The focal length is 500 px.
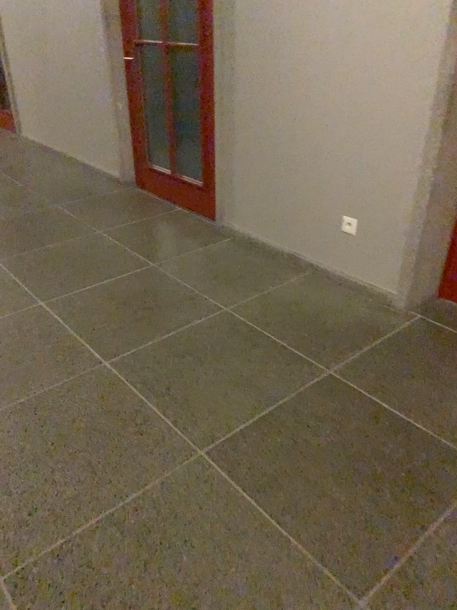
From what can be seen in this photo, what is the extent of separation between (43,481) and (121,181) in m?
3.16

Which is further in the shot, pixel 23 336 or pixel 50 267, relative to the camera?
pixel 50 267

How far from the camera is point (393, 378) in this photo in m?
2.11

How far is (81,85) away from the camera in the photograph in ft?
14.2

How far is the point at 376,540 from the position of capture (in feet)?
4.80

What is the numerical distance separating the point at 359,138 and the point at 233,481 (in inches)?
66.4

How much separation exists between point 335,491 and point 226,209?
2173mm

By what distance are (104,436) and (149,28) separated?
287 centimetres

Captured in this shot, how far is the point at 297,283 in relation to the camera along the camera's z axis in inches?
111

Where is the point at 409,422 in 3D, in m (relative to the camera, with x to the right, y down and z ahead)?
(0.68, 0.46, 1.88)

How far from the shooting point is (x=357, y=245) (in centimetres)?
266

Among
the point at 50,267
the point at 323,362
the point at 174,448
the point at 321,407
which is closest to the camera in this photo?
the point at 174,448

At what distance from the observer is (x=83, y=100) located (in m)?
4.36

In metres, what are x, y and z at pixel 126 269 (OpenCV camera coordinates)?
(-0.60, -0.17, 3.01)

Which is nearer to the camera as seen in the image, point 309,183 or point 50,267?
point 309,183

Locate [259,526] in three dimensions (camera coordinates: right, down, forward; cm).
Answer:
(10, 68, 151)

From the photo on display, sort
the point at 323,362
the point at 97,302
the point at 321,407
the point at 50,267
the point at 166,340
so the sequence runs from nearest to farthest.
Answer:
the point at 321,407, the point at 323,362, the point at 166,340, the point at 97,302, the point at 50,267

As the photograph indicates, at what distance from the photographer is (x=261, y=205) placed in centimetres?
310

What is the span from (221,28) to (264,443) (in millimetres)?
2334

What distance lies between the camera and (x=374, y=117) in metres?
2.33

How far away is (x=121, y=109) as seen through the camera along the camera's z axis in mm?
4023

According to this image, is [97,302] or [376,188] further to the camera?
[97,302]

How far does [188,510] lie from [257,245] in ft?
6.44
